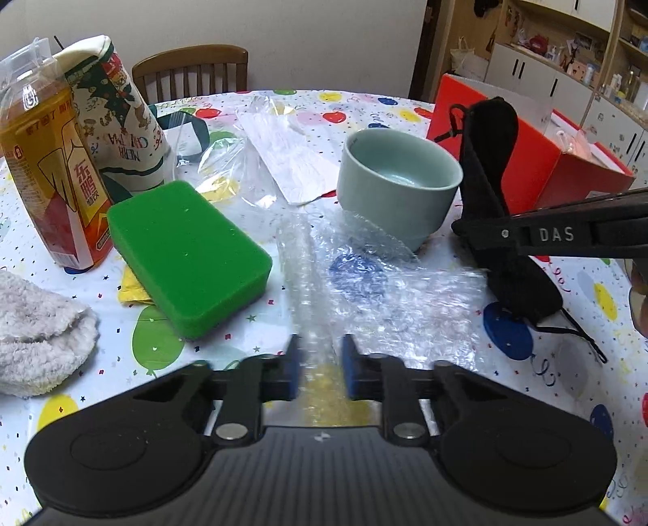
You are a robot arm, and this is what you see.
point (343,235) depth (meters)	0.220
distance from point (343,235) to point (276,325) (meters)	0.084
closest to lens, point (105,225) or point (569,200)	point (105,225)
point (213,333) range from camera (meters)	0.172
